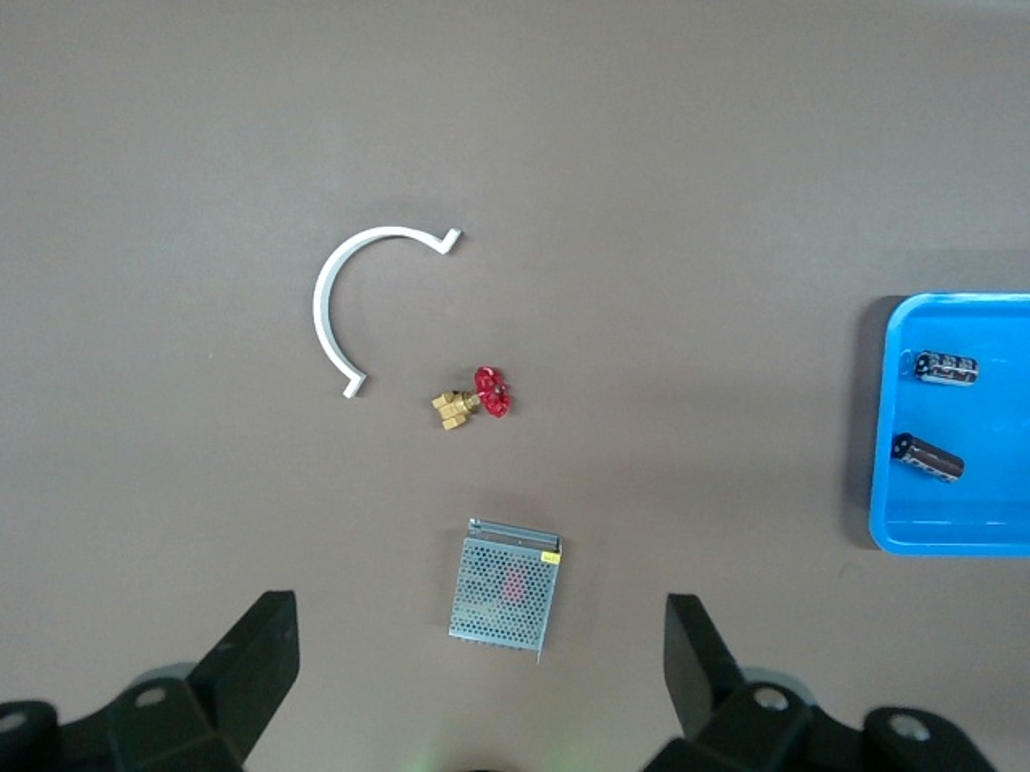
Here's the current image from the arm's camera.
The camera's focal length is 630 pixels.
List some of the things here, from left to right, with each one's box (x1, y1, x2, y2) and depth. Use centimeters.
white curved plastic part: [312, 227, 462, 399]; 61.8 cm
brass valve: [431, 365, 510, 429]; 60.2 cm
metal power supply: [449, 519, 562, 661]; 63.9 cm
blue plastic tray: [869, 293, 1030, 556]; 64.5 cm
black cylindrical capacitor: [892, 433, 964, 482]; 61.0 cm
black cylindrical capacitor: [914, 351, 978, 386]; 60.9 cm

